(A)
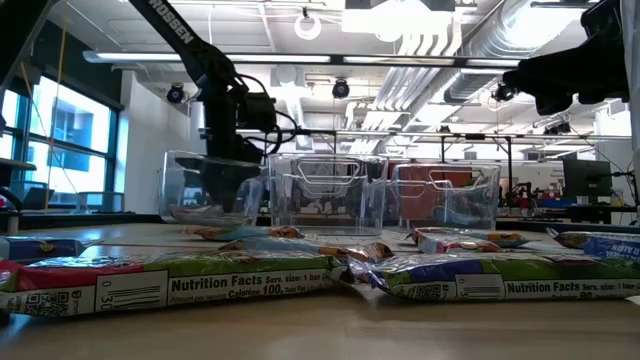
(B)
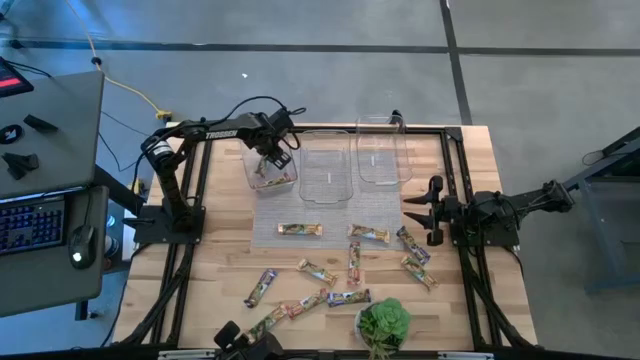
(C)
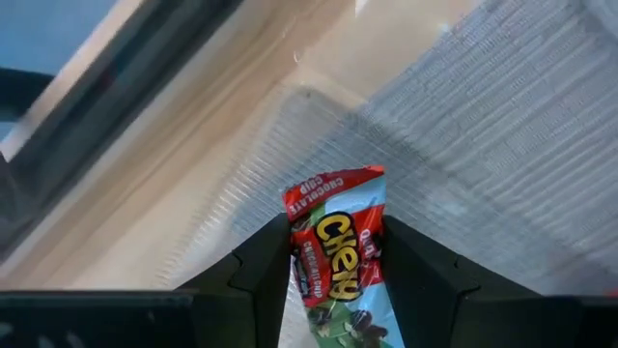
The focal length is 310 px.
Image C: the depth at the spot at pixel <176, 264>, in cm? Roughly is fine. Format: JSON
{"answer_cm": 16}
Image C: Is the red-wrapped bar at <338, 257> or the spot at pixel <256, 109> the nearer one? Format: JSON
{"answer": "red-wrapped bar at <338, 257>"}
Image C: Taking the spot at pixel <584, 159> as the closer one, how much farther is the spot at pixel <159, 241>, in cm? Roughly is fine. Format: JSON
{"answer_cm": 4}
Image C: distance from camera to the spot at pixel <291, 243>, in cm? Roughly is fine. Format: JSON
{"answer_cm": 10}
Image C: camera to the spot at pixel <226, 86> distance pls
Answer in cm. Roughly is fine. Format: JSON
{"answer_cm": 14}
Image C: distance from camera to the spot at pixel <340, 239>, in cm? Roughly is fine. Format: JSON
{"answer_cm": 9}
